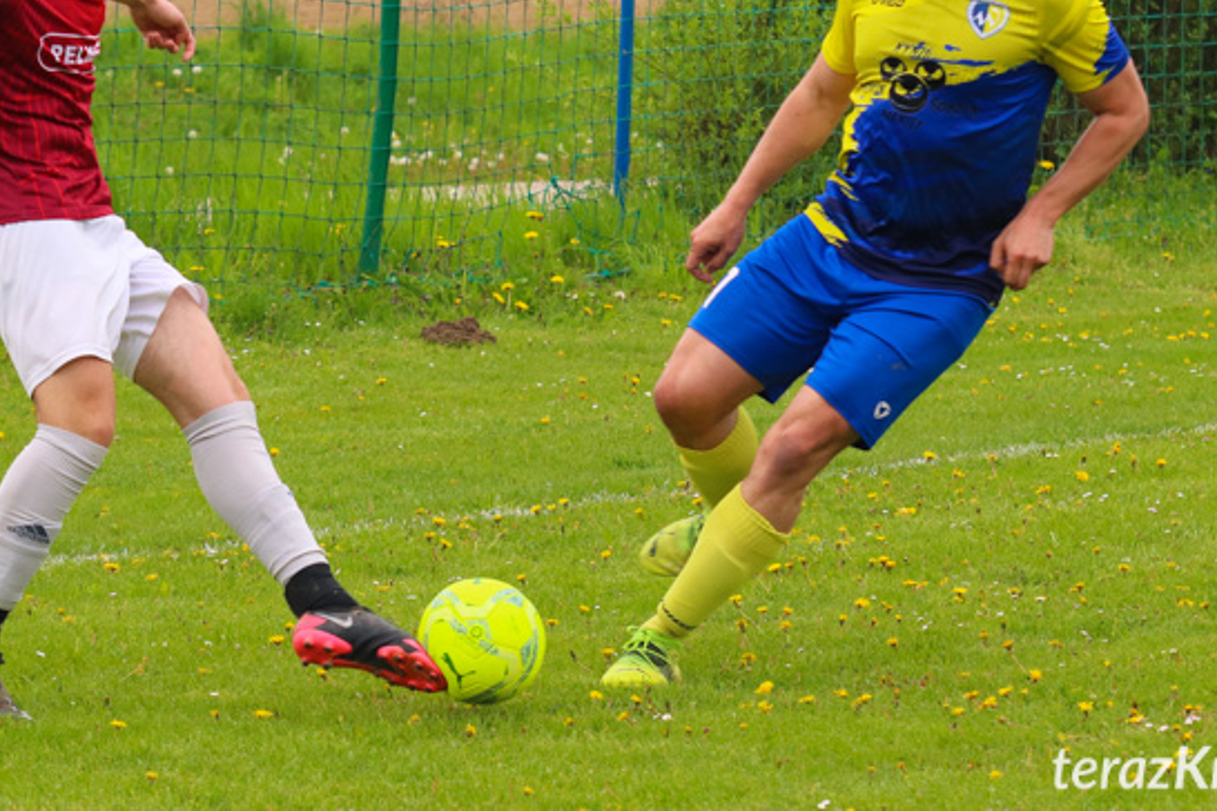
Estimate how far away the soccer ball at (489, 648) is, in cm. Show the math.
Edges: (417, 637), (545, 637)
True size ≈ 27.6 cm
Apparent size = 545 - 417 = 128 px
Focal length ≈ 3840 px
Distance = focal length * true size / apparent size = 3840 * 27.6 / 128 = 828.0 cm
